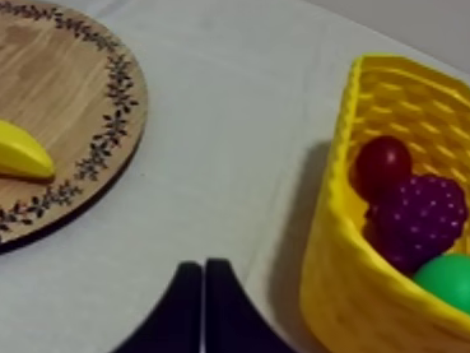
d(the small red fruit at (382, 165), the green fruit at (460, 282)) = 12 cm
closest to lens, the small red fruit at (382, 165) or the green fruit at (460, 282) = the green fruit
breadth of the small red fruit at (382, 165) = 5 cm
